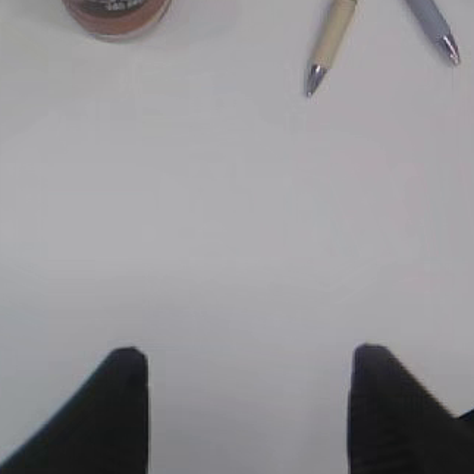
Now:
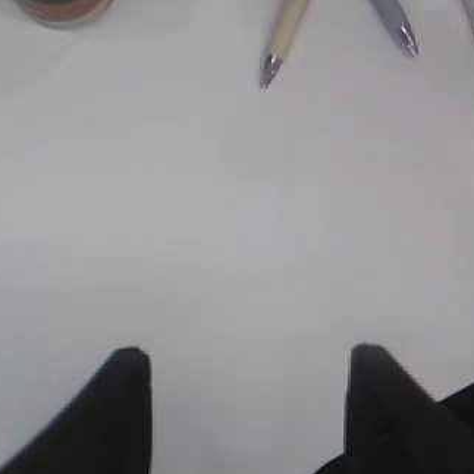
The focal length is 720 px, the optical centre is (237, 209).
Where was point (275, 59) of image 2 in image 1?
[319, 69]
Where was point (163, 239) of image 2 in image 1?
[211, 243]
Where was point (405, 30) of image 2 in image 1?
[448, 40]
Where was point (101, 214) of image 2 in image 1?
[152, 218]
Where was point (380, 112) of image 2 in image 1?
[423, 120]
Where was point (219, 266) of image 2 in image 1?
[265, 269]
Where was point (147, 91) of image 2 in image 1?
[196, 101]
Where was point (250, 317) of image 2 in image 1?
[295, 319]
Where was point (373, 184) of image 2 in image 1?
[416, 190]
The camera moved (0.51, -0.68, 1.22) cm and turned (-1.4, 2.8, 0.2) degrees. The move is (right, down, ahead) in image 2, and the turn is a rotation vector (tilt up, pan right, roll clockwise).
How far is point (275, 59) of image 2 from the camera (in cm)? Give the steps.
Match in image 1: (319, 69)
Lens distortion: small
With the camera's turn undone = (319, 69) rotated by (1.4, -2.8, -0.2) degrees = (283, 51)
Parallax in x = 283 - 275 = 8 px, too small to triangulate
Depth ≈ 37.0 cm
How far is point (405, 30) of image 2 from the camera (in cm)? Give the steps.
Match in image 1: (448, 40)
Lens distortion: small
With the camera's turn undone = (448, 40) rotated by (1.4, -2.8, -0.2) degrees = (411, 23)
Parallax in y = 23 - 30 = -7 px, too small to triangulate
Depth ≈ 37.7 cm
